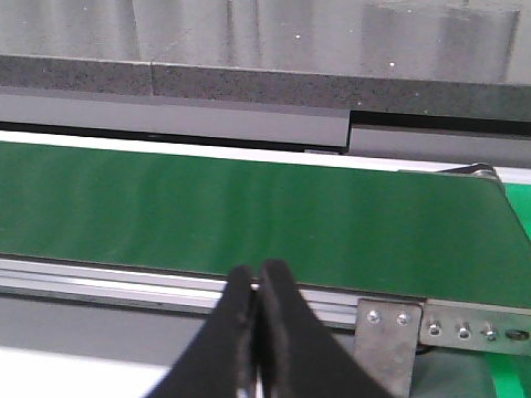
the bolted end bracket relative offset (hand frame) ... Right by 0.07 metres; down by 0.12 metres; forward by 0.15 metres.
